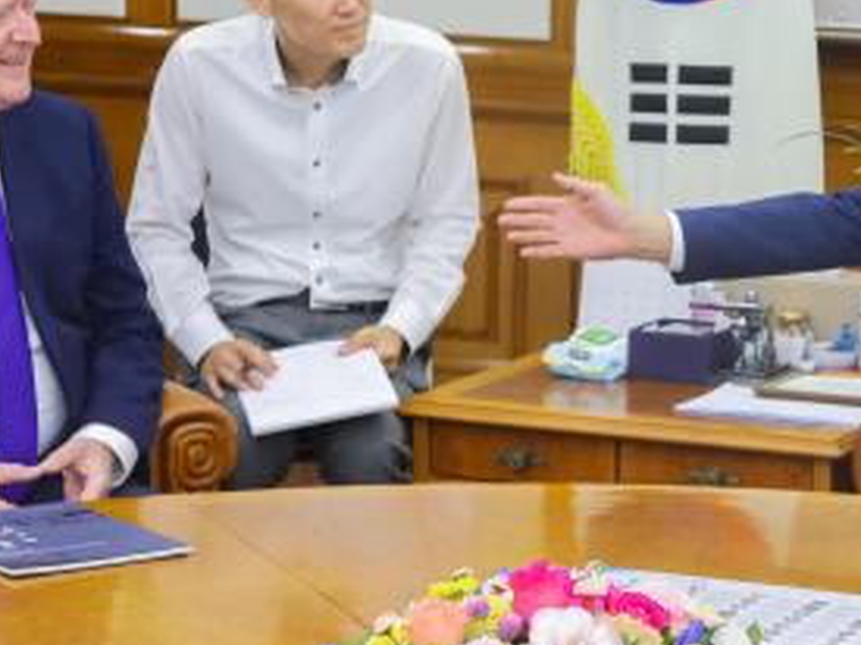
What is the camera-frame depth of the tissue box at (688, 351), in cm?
415.6
